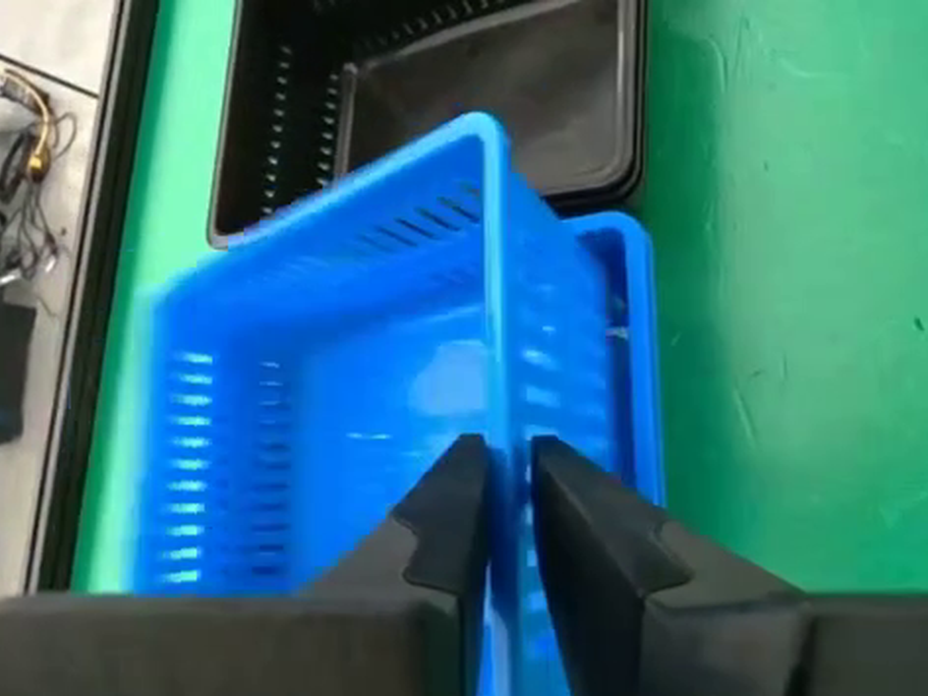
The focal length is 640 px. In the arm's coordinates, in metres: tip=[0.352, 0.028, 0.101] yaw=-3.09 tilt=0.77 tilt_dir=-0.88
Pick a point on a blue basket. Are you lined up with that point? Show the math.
Blue basket: pixel (419, 315)
Spot straight below the gripper: (656, 493)
Gap right in the image ≈ -0.052 m
Gap up in the image ≈ 0.051 m
Image right, in the arm's axes = (cos(yaw), sin(yaw)) = (cos(-3.09), sin(-3.09)) = (-0.999, -0.052)
Image up, in the arm's axes = (-sin(yaw), cos(yaw)) = (0.052, -0.999)
Move = gap right · image right + gap up · image up = -0.052 · (-0.999, -0.052) + 0.051 · (0.052, -0.999) = (0.055, -0.048) m
Goal = tip + move = (0.352, 0.028) + (0.055, -0.048) = (0.407, -0.020) m
Length of the move = √(0.055² + (-0.048)²) = 0.073 m
Lined up (within 0.02 m)? 0.073 ≥ 0.02, so no
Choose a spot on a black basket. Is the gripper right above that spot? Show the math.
Black basket: pixel (358, 71)
Spot straight below the gripper: (656, 493)
Gap right in the image ≈ -0.107 m
Gap up in the image ≈ 0.180 m
Image right, in the arm's axes = (cos(yaw), sin(yaw)) = (cos(-3.09), sin(-3.09)) = (-0.999, -0.052)
Image up, in the arm's axes = (-sin(yaw), cos(yaw)) = (0.052, -0.999)
Move = gap right · image right + gap up · image up = -0.107 · (-0.999, -0.052) + 0.180 · (0.052, -0.999) = (0.116, -0.174) m
Goal = tip + move = (0.352, 0.028) + (0.116, -0.174) = (0.468, -0.146) m
Length of the move = √(0.116² + (-0.174)²) = 0.209 m
Lined up (within 0.02 m)? 0.209 ≥ 0.02, so no
